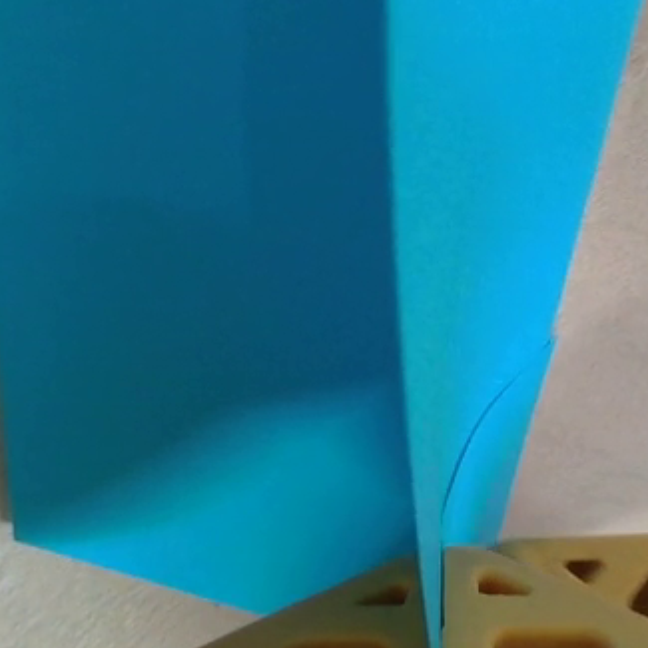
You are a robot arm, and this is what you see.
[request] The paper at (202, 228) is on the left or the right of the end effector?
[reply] Left, I think.
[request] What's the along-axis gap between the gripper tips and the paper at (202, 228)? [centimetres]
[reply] Estimated 0.6 cm.
